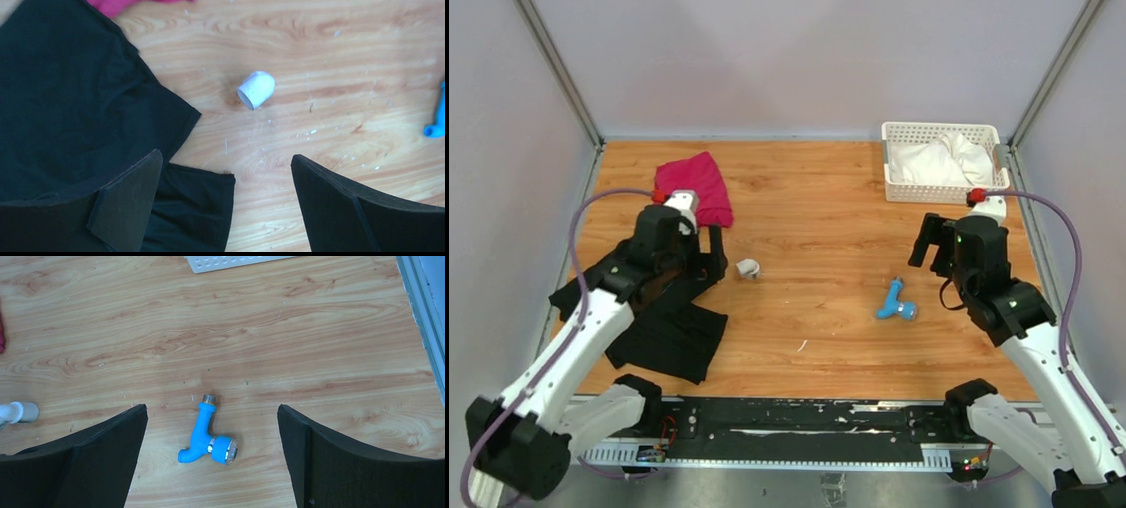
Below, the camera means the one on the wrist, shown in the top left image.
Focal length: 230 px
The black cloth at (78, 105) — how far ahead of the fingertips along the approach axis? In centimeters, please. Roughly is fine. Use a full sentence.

The approach depth from the fingertips to the black cloth at (78, 105) is about 10 cm.

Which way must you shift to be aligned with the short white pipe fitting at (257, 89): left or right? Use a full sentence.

To bring the tool in line with the short white pipe fitting at (257, 89), nudge it right.

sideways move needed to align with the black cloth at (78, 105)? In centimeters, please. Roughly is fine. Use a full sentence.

Laterally, the black cloth at (78, 105) lies away from the gripper tips by 17 cm left.

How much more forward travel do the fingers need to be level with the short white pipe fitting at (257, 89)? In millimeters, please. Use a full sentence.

The short white pipe fitting at (257, 89) lies ahead of the gripper tips, along the gripper axis, by 119 mm.

